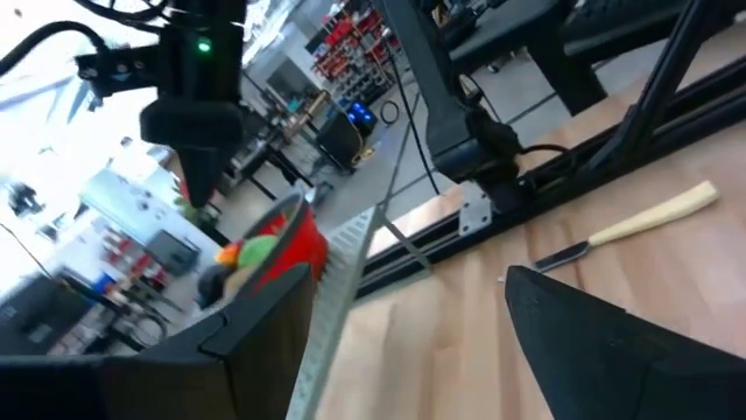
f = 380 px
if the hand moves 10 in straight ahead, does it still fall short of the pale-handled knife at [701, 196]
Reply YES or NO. NO.
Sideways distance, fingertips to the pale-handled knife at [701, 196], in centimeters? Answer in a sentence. Measured sideways from the fingers, the position of the pale-handled knife at [701, 196] is 27.2 cm right.
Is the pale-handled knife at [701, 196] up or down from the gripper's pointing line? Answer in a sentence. For pointing at the pale-handled knife at [701, 196], the required vertical shift in the gripper's own frame is down.
